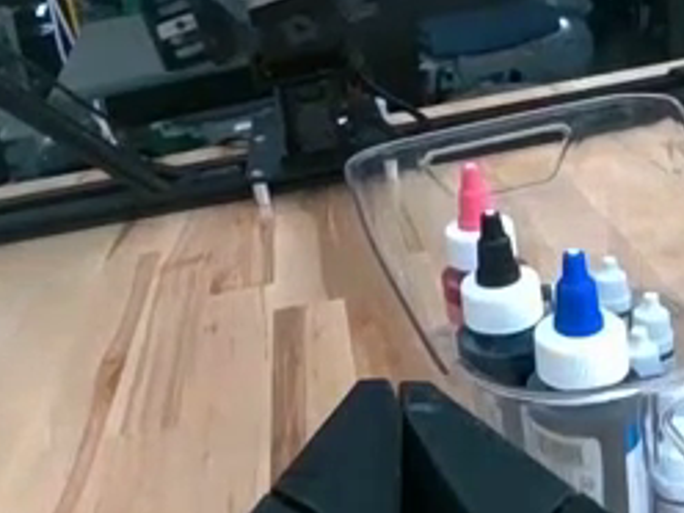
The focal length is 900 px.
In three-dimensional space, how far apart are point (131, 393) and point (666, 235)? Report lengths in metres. 0.332 m
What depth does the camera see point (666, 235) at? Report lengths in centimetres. 55.3 cm
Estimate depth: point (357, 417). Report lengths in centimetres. 9.3 cm
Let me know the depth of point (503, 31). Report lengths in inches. 104.0 in
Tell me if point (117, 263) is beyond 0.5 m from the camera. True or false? true
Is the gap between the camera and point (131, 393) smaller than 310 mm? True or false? false
